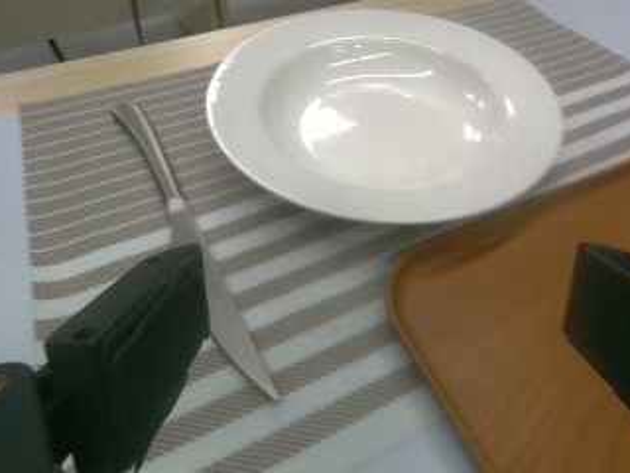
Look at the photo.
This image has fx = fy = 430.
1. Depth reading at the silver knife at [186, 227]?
The silver knife at [186, 227] sits 23 cm from the camera.
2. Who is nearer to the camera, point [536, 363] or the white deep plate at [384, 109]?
Comparing point [536, 363] with the white deep plate at [384, 109], the nearer to the camera is point [536, 363].
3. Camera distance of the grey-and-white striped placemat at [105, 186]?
Seen from the camera, the grey-and-white striped placemat at [105, 186] lies at a depth of 26 cm.
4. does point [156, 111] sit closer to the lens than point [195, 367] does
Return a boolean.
False
